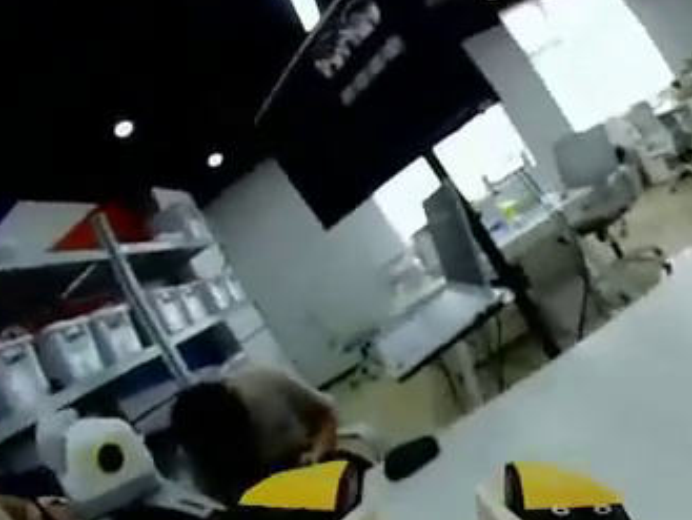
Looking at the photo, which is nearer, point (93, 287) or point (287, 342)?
point (93, 287)

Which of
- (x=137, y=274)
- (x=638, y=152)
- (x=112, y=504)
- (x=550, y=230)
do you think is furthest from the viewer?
(x=638, y=152)

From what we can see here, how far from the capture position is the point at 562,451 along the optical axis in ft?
1.44

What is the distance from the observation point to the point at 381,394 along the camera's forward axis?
142.48 inches

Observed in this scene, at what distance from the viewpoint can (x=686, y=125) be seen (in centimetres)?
317.3

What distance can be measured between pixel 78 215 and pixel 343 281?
8.785 ft

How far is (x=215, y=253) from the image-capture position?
11.819 ft

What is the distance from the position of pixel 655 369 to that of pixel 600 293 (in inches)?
85.18

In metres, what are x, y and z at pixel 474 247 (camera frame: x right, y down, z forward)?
(0.243, -0.024, 0.820)

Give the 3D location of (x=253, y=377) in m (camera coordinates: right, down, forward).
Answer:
(-0.283, 0.346, 1.279)

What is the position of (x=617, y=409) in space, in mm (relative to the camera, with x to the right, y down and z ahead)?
(315, 183, 436)

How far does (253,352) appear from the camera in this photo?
3441mm

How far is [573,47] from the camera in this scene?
4282mm

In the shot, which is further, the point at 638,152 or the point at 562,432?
the point at 638,152

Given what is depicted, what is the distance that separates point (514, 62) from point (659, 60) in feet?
6.19

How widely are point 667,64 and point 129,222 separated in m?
5.89

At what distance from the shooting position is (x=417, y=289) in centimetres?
239.3

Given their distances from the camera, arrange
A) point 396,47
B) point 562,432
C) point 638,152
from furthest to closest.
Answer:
point 638,152 > point 396,47 > point 562,432

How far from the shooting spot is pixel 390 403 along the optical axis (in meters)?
3.32

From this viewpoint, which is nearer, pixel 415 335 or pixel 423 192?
pixel 415 335

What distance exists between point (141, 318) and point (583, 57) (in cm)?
507.7

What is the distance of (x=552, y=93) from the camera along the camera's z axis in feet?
14.40

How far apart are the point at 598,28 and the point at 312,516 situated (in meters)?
5.79
